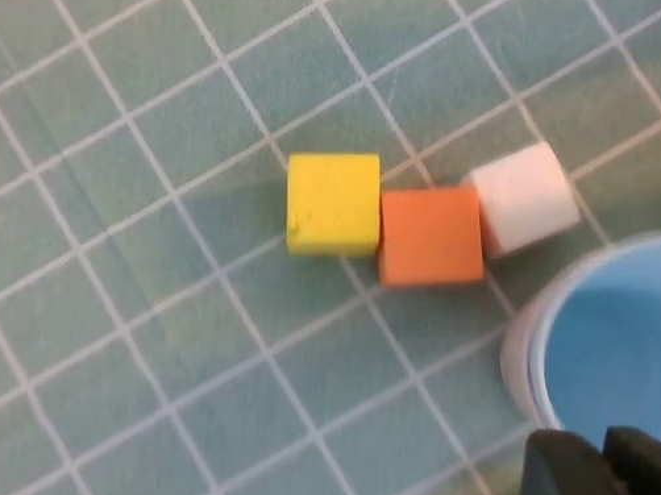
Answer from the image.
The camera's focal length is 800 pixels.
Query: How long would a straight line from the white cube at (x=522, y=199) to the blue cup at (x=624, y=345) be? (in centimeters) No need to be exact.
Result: Around 7 centimeters.
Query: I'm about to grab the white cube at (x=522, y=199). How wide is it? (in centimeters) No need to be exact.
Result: I'd say 4 centimeters.
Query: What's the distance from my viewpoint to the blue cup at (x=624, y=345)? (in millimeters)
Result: Looks like 313 millimeters.
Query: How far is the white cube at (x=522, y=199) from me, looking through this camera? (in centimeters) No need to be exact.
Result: 31 centimeters from the camera.
